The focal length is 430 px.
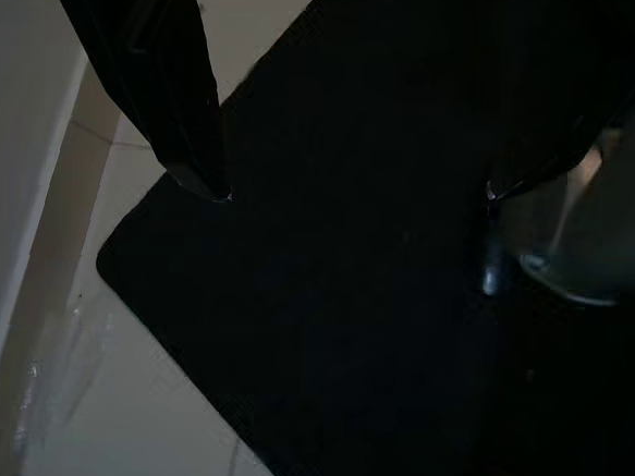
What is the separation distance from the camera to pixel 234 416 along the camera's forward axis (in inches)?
21.52

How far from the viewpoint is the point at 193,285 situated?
0.58 m

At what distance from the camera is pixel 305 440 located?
52.2cm

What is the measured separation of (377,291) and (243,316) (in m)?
0.18

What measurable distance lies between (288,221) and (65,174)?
1.151 feet

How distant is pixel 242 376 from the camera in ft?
1.81

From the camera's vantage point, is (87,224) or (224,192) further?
(87,224)

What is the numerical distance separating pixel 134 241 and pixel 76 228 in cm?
10.7

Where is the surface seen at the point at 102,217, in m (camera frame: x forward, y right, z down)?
(0.644, -0.322, -0.031)

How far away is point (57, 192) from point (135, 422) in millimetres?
351

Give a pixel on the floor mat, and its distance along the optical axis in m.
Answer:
(334, 348), 0.532 m

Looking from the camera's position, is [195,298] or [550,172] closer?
[550,172]

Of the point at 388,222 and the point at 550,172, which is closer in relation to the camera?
the point at 550,172

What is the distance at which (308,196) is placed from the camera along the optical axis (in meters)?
0.57

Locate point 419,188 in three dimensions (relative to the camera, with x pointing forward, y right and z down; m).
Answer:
(0.543, 0.130, -0.062)

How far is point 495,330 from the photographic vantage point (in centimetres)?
49.4

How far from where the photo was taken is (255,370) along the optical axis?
54.8 cm

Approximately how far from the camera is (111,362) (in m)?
0.61
